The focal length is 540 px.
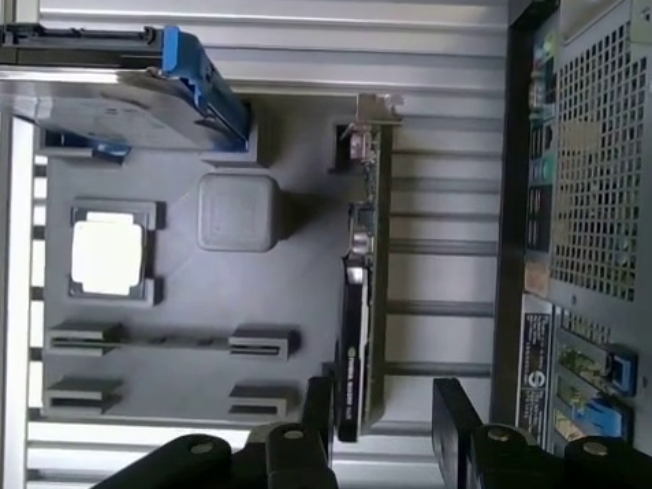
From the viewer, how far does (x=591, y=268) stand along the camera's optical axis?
238 millimetres

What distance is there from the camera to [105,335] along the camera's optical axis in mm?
329

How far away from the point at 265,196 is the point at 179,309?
0.560 feet

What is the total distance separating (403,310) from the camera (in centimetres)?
34.8

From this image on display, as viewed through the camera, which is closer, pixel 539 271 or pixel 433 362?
pixel 539 271

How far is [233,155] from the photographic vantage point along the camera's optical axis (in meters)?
0.307

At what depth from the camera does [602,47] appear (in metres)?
0.227

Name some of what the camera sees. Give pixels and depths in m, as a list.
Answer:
- gpu (360, 291): 0.267 m

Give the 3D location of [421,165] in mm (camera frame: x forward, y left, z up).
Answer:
(342, -61, 50)

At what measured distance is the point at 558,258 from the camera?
273 mm

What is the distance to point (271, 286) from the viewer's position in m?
0.344

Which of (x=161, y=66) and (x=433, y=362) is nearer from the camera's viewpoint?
(x=161, y=66)

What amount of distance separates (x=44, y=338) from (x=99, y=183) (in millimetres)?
99

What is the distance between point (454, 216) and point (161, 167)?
7.39 inches

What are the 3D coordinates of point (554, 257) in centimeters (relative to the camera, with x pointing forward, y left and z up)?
(27.9, -12.0, -0.7)

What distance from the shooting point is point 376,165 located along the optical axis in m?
0.262

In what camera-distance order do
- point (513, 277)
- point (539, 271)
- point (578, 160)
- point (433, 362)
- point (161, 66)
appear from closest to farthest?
1. point (161, 66)
2. point (578, 160)
3. point (539, 271)
4. point (513, 277)
5. point (433, 362)

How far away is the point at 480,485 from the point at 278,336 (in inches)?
9.37
